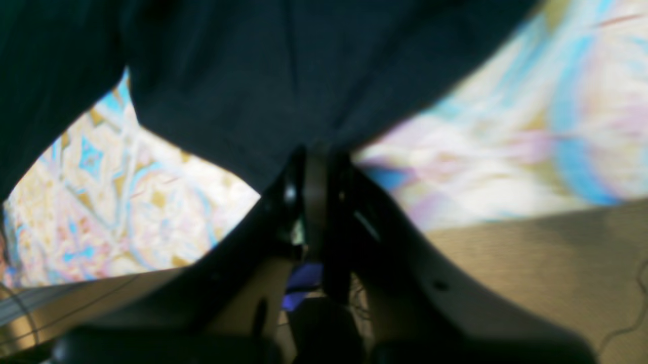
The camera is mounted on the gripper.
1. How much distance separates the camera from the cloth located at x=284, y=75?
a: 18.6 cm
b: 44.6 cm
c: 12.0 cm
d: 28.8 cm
c
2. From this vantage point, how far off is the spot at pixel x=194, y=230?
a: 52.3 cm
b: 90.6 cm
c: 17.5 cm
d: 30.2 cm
c
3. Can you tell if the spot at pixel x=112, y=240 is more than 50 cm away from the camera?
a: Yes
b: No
b
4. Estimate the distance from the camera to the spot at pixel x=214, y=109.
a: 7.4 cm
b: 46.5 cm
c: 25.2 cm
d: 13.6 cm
d
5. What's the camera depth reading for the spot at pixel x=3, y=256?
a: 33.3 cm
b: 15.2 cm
a
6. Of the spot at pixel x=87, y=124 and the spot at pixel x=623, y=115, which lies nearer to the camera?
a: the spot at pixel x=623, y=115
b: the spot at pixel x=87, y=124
a
